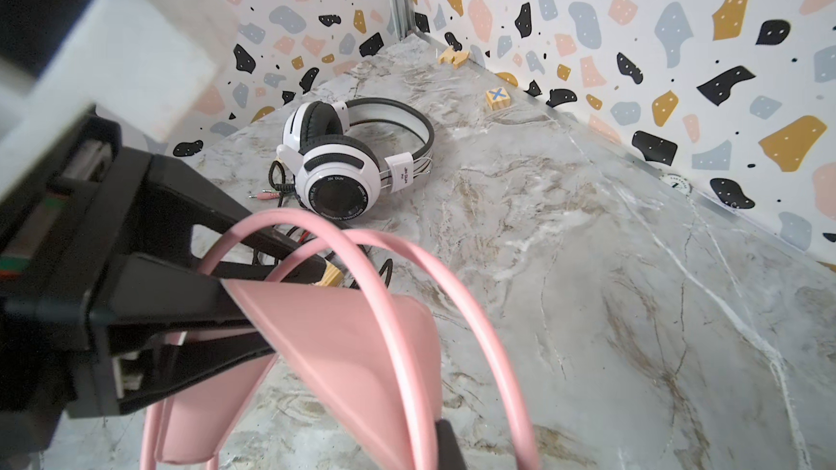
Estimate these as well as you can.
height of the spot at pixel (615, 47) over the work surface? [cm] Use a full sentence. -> The spot at pixel (615, 47) is 9.0 cm above the work surface.
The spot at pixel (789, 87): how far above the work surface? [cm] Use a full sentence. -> The spot at pixel (789, 87) is 11.4 cm above the work surface.
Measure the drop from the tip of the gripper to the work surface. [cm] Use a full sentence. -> The fingertips are 22.2 cm off the work surface.
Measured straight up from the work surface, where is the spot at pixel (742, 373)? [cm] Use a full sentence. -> Relative to the work surface, the height of the spot at pixel (742, 373) is 0.0 cm.
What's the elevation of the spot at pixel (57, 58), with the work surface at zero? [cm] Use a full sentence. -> Measured up from the work surface, the spot at pixel (57, 58) is at 30.2 cm.
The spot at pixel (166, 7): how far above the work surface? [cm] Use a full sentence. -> Relative to the work surface, the height of the spot at pixel (166, 7) is 30.4 cm.
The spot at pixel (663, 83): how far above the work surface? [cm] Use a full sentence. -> Relative to the work surface, the height of the spot at pixel (663, 83) is 7.4 cm.
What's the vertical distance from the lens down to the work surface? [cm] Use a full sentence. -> The camera is 32.8 cm above the work surface.
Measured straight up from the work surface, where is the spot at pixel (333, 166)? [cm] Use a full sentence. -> Measured up from the work surface, the spot at pixel (333, 166) is at 8.8 cm.
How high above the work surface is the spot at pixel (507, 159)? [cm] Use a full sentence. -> Relative to the work surface, the height of the spot at pixel (507, 159) is 0.0 cm.
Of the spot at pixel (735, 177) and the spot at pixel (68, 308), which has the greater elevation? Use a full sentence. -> Of the spot at pixel (735, 177) and the spot at pixel (68, 308), the spot at pixel (68, 308) is higher.
